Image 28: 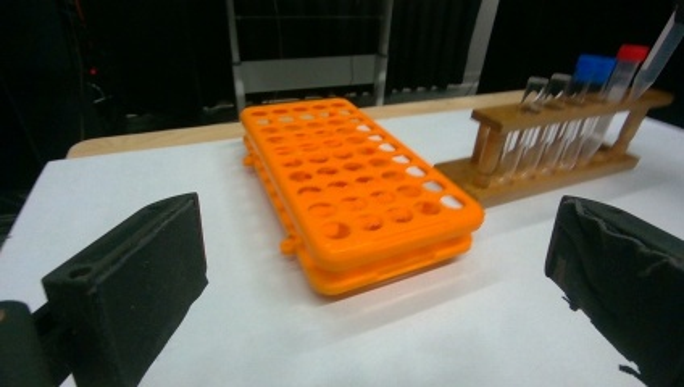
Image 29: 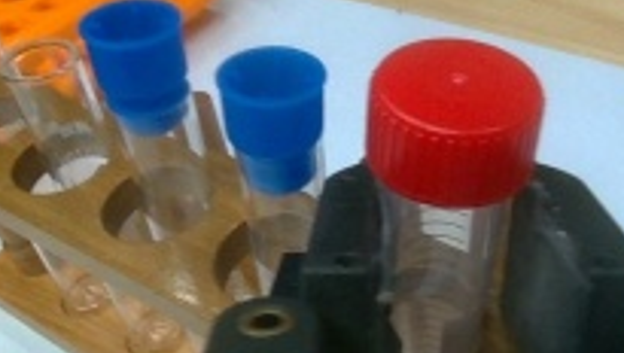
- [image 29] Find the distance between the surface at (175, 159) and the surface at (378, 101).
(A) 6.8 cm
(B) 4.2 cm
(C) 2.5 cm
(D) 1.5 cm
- A
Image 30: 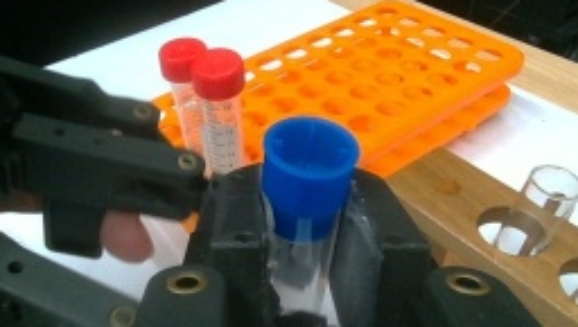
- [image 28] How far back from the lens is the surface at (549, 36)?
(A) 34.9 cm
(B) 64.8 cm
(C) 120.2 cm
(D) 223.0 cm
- C
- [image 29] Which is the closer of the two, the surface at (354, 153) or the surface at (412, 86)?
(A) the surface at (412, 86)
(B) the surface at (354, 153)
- A
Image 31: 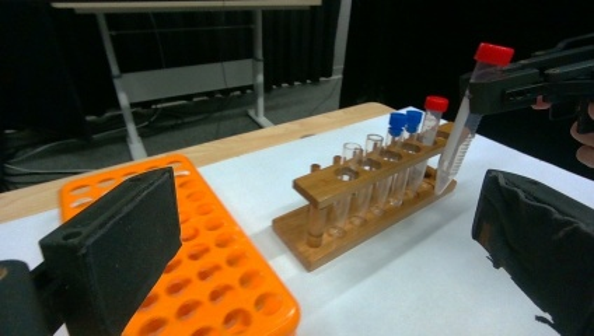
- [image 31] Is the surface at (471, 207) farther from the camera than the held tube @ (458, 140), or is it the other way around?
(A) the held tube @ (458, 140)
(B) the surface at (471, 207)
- B
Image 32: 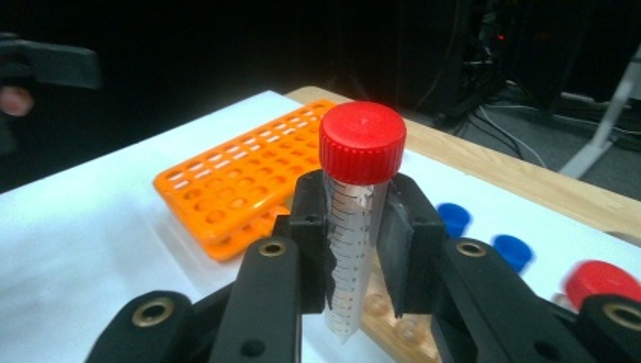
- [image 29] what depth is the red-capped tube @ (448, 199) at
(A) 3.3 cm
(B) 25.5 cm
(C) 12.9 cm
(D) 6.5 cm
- D
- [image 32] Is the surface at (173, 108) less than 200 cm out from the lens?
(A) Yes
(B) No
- A
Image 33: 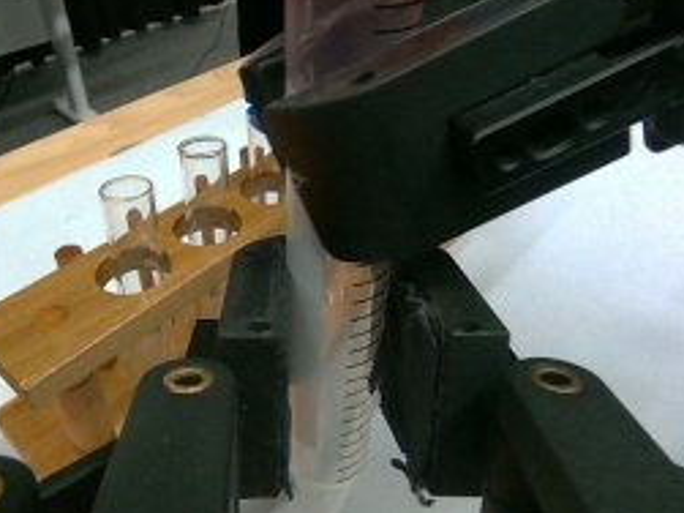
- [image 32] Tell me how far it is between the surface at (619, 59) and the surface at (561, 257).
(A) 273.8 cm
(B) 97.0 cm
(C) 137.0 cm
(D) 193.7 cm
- D
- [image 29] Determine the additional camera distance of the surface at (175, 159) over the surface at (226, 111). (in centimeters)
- 2.6 cm
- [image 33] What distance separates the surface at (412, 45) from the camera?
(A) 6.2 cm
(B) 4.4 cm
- A
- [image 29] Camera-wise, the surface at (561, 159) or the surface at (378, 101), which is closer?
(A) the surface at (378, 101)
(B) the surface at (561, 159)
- A
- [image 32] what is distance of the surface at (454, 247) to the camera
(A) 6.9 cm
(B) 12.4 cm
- A
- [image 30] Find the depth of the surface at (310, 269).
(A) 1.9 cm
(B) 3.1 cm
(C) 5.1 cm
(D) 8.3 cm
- D
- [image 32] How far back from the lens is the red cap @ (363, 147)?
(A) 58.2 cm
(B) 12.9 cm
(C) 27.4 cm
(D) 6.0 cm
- D
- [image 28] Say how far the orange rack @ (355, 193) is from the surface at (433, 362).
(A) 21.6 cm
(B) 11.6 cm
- B
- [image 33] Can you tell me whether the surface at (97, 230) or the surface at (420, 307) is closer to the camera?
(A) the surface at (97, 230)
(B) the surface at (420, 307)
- B
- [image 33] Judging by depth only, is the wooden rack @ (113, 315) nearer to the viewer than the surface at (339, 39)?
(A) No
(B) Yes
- A
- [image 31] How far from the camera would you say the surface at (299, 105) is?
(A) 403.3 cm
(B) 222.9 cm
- B
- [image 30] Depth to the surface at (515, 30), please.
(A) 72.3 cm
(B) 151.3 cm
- B
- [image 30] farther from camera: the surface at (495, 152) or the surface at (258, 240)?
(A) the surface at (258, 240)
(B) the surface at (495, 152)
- B
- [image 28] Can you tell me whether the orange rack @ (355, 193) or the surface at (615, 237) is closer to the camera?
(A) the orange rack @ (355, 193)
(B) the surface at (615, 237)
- B
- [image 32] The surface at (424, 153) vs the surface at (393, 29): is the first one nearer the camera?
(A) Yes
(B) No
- A
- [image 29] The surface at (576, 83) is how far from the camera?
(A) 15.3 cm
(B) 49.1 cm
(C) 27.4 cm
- C
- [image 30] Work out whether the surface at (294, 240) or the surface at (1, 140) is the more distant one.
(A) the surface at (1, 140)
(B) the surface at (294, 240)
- A
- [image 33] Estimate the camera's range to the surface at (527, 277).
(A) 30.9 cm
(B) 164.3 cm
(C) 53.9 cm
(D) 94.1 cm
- A
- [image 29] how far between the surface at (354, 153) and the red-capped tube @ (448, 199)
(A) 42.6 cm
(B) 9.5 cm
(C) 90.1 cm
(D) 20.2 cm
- D
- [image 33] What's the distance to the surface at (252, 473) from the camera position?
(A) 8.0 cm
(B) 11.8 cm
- A
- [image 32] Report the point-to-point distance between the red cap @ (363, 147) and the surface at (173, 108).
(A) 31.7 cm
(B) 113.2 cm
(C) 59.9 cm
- B
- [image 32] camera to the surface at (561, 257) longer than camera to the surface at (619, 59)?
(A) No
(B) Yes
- A
